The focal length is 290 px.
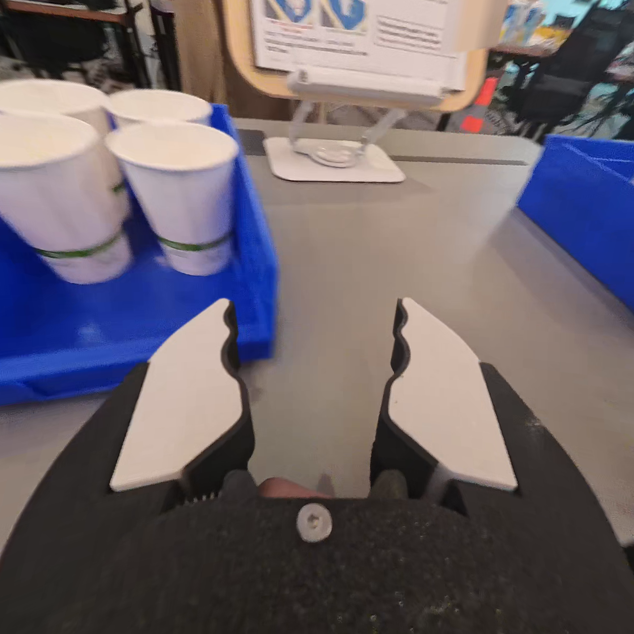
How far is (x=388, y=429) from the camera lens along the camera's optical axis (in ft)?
0.23

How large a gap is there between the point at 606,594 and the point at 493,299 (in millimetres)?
329

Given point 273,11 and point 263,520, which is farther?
point 273,11

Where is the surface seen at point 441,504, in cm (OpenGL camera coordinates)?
(2.7, -4.1, -6.4)

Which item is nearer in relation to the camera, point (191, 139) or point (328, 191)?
point (191, 139)

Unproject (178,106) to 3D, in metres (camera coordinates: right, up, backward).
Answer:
(-0.130, 0.198, -0.279)

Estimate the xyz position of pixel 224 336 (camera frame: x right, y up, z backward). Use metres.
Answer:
(-0.031, -0.007, -0.100)

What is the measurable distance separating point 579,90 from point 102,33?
3305mm

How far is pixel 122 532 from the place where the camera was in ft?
0.17

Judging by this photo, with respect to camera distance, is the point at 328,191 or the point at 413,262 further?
the point at 328,191

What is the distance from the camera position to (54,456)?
17.9 cm

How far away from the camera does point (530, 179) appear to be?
1.498 feet

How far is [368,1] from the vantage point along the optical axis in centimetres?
34.1

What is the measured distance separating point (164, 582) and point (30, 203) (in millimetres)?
260

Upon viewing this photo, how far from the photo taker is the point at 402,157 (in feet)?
1.89

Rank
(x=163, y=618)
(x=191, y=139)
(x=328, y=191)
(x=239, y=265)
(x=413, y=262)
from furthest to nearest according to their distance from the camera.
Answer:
1. (x=328, y=191)
2. (x=413, y=262)
3. (x=239, y=265)
4. (x=191, y=139)
5. (x=163, y=618)

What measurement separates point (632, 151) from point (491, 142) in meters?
0.31

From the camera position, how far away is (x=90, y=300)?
0.26 metres

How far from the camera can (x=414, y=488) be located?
69 mm

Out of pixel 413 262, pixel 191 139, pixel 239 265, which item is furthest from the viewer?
pixel 413 262

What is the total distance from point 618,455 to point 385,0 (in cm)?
51.6

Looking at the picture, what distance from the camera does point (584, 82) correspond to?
2.21 metres

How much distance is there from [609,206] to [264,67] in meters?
0.44
